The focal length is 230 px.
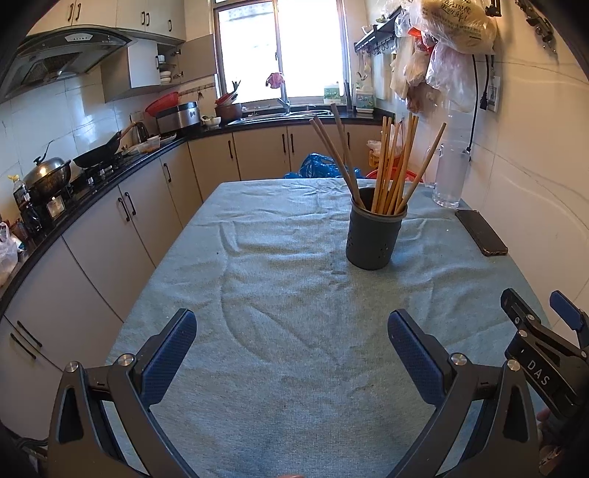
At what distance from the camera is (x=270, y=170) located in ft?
4.93

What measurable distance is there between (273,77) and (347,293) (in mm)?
1713

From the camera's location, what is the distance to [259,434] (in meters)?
0.16

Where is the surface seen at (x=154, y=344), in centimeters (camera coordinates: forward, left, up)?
(7.4, 5.8, -4.2)

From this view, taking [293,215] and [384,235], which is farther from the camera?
[293,215]

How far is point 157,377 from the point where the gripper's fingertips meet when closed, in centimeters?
8.5

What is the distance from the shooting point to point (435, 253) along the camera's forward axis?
34.4 centimetres

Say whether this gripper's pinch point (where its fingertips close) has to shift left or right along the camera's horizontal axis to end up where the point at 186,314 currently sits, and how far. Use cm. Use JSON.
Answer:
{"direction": "left", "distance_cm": 5.3}

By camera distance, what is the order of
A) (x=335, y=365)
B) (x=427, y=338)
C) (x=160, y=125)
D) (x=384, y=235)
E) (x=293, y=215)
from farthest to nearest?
1. (x=160, y=125)
2. (x=293, y=215)
3. (x=384, y=235)
4. (x=335, y=365)
5. (x=427, y=338)

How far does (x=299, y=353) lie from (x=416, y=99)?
1.15 metres

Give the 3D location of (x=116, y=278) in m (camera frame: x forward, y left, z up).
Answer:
(0.790, 0.802, -0.155)

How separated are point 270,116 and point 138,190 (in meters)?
1.10

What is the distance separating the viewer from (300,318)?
0.890 feet

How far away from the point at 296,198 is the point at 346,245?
220 mm

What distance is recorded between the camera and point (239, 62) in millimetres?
1496

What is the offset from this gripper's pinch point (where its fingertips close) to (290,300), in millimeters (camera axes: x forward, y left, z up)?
(164, 3, -39)

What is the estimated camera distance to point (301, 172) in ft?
3.30

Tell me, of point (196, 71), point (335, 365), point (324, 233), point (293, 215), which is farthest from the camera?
point (196, 71)

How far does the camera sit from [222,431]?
0.521 ft

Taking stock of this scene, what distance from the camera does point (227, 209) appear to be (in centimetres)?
50.3

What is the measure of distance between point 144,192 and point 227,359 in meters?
1.12

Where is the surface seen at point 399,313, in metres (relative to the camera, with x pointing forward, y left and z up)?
(0.101, -0.054, -0.035)

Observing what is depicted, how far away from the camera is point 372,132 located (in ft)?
4.23

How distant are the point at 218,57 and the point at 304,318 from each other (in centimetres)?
221.3

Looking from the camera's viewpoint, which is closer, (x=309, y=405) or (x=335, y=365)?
(x=309, y=405)

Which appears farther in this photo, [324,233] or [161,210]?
[161,210]

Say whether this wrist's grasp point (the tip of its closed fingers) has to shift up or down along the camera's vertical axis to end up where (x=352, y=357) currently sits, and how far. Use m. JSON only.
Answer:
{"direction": "down", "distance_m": 0.091}
